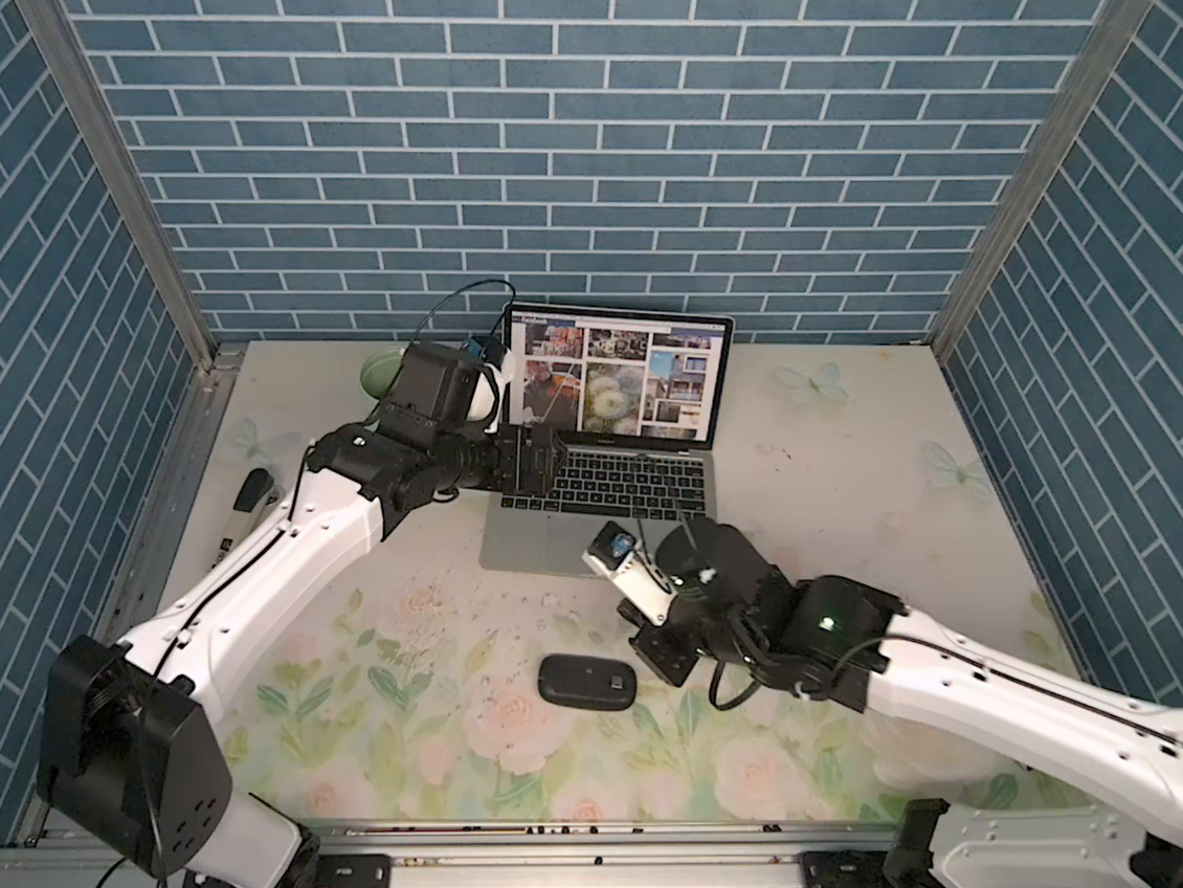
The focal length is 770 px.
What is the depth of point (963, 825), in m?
0.63
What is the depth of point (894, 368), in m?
1.23
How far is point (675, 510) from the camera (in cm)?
103.1
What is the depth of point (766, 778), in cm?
83.3
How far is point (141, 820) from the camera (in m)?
0.42
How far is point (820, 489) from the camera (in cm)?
106.0
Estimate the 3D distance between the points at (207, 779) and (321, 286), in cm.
84.8
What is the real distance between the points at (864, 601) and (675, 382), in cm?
53.1
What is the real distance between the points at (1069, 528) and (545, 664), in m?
0.69
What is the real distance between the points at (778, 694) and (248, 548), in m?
0.65
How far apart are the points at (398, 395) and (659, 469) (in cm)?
54.3
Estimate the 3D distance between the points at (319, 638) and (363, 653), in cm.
5.6
